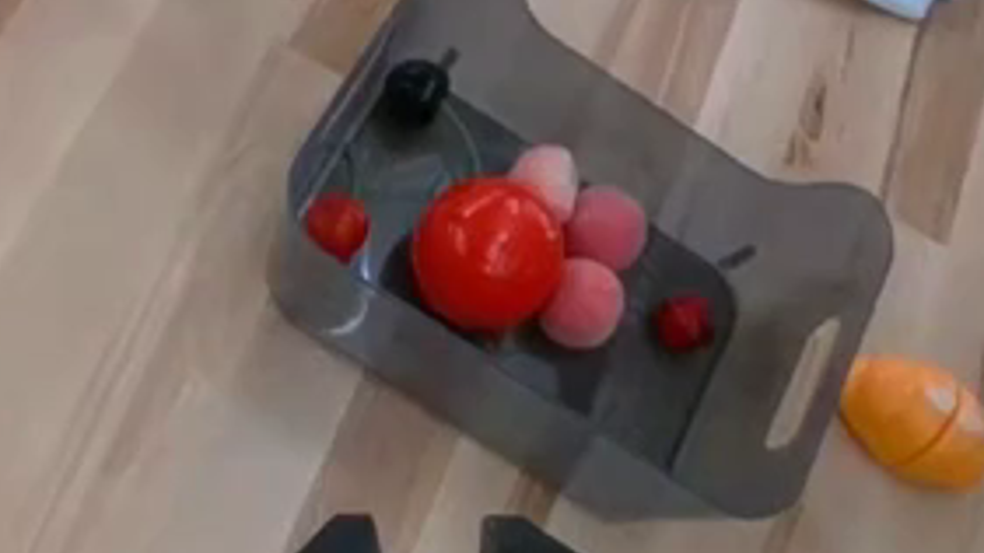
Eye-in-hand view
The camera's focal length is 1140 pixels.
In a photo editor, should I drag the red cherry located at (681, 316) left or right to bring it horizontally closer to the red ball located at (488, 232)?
Left.
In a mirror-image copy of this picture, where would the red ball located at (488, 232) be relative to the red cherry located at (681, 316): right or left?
Right.
